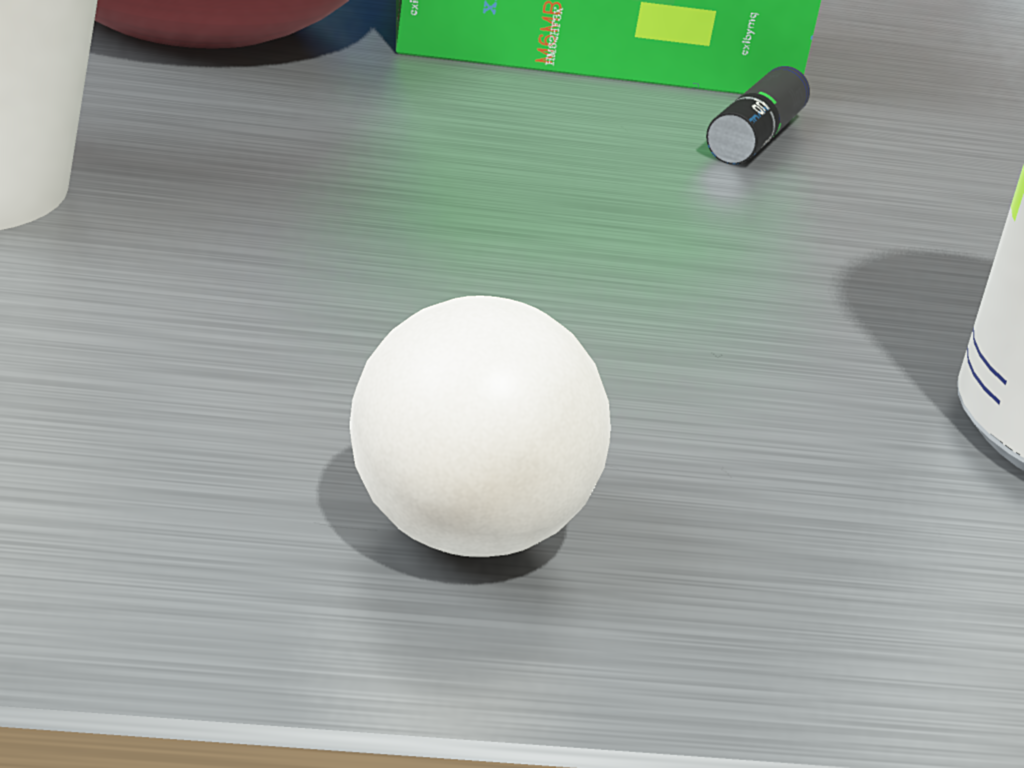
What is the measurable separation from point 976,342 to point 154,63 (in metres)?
0.236

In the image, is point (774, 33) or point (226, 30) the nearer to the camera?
point (226, 30)

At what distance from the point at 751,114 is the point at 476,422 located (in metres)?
0.221

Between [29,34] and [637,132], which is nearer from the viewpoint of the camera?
[29,34]

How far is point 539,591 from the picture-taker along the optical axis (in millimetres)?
291

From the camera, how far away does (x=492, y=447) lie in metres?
0.271

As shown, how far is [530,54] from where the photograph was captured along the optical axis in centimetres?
51.0

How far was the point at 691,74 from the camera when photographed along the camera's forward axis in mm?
515

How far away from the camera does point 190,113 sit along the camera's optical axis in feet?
1.467

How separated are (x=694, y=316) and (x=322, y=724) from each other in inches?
6.37

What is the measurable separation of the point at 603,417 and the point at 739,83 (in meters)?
0.257

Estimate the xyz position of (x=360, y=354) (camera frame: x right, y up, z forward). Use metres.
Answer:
(-0.030, 0.006, 0.351)

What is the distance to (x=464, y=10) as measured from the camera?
0.502m

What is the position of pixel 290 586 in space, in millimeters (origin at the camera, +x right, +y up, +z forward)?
(-35, -32, 282)

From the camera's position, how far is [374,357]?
286 millimetres

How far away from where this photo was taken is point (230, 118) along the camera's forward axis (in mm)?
448

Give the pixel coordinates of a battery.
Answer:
(757, 115)
